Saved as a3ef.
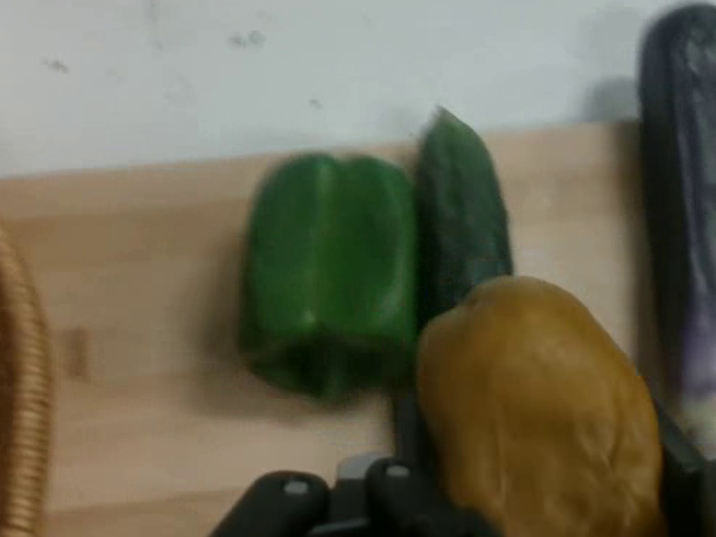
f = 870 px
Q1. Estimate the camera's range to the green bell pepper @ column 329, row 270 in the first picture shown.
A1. 11.8 inches

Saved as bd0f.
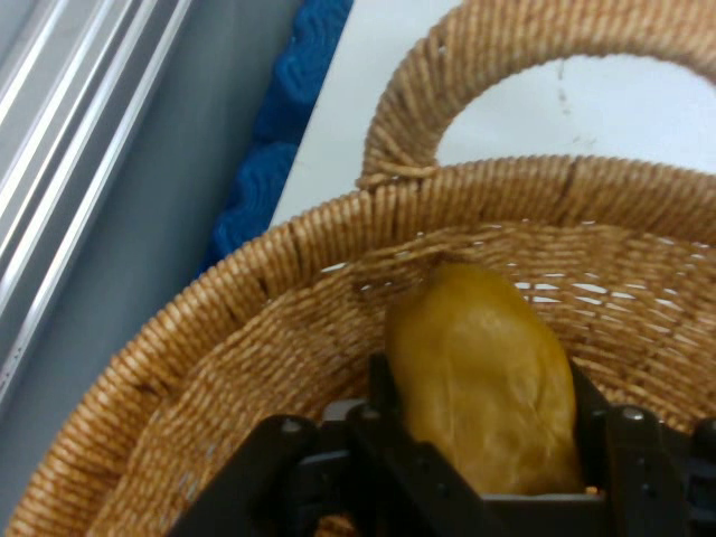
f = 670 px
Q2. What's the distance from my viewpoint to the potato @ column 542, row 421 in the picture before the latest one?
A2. 5.8 inches

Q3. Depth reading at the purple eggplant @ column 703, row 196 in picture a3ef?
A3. 13.2 inches

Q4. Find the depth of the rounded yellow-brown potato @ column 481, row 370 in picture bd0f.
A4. 6.0 inches

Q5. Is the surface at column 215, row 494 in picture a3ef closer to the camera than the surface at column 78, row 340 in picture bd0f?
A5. Yes

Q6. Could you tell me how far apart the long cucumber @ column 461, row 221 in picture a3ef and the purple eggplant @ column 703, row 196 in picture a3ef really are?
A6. 3.8 inches

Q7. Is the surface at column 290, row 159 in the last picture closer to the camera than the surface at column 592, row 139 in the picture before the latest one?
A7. No

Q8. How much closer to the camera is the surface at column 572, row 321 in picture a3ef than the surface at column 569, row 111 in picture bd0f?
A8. 5.0 inches

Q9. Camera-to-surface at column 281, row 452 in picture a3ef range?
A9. 13.2 inches

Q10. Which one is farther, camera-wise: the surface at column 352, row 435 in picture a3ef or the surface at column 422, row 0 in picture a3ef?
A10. The surface at column 422, row 0 in picture a3ef

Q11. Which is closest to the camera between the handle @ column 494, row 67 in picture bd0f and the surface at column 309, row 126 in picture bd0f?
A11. The handle @ column 494, row 67 in picture bd0f

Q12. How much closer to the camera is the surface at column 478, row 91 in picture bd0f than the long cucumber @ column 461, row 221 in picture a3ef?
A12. 6.9 inches

